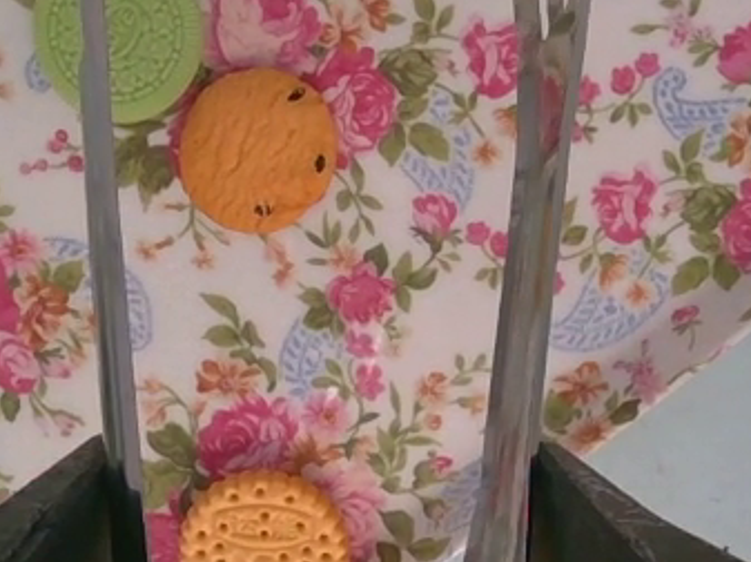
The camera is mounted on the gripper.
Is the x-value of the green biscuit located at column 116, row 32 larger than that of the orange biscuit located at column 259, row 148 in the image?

no

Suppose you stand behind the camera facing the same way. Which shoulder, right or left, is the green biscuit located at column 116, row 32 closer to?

left

